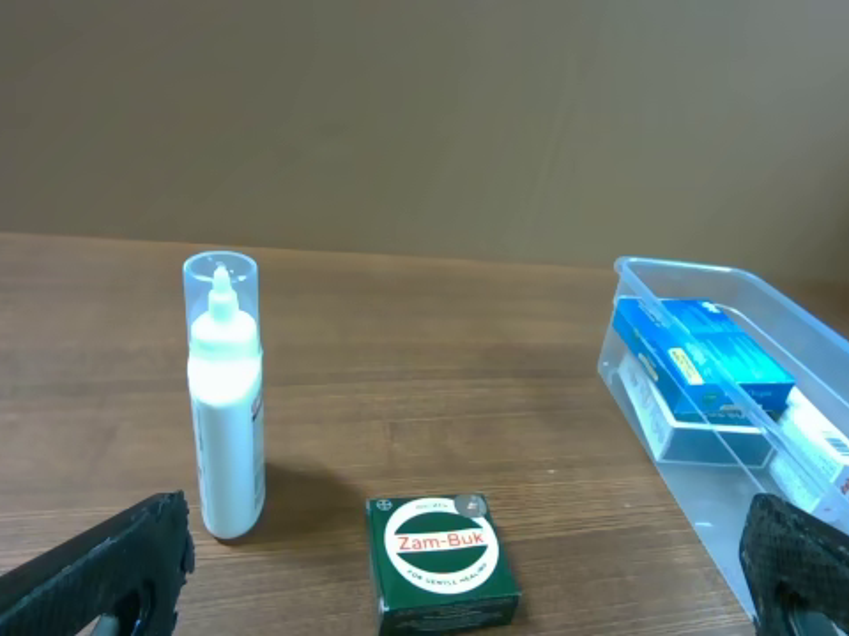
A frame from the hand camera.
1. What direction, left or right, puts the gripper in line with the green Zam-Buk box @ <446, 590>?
left
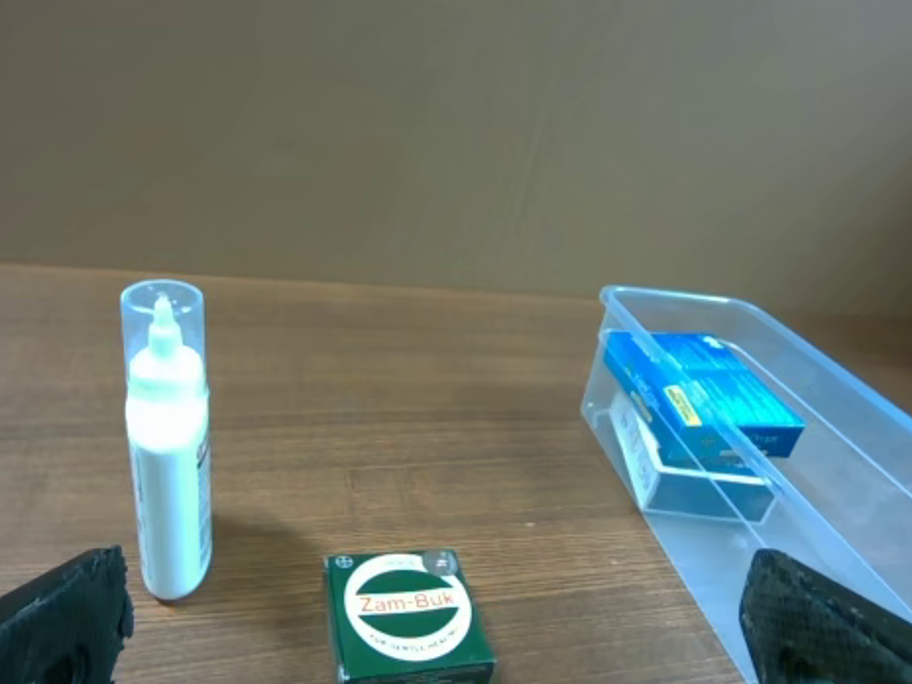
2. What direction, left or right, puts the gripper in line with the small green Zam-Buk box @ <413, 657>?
left
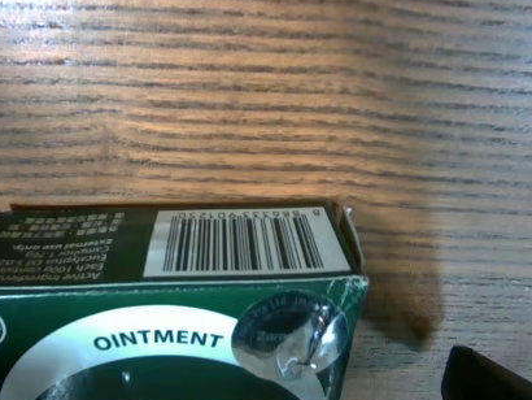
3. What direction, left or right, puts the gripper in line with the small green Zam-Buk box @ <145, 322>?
left
